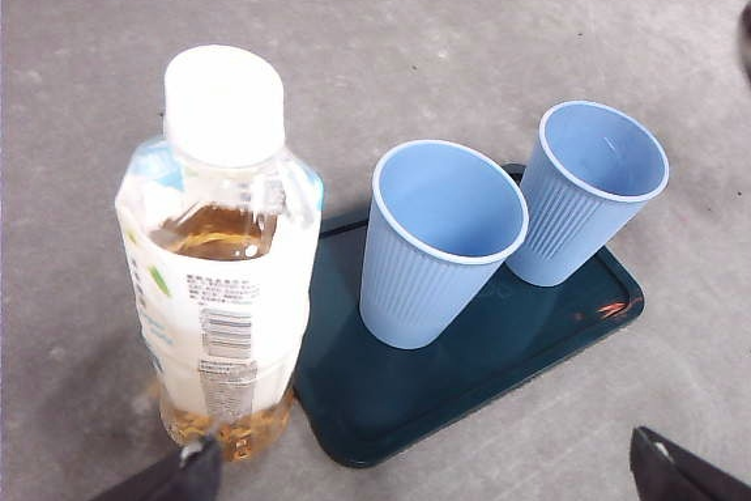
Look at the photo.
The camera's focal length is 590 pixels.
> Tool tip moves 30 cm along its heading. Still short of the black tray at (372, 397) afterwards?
No
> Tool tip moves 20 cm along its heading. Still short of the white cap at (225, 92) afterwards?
No
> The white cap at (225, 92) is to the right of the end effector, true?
No
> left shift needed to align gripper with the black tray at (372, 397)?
Yes
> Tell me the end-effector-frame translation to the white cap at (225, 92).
5.4 cm left, then 6.9 cm up, then 6.2 cm forward
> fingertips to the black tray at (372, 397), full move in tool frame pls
3.3 cm left, then 10.1 cm down, then 20.2 cm forward
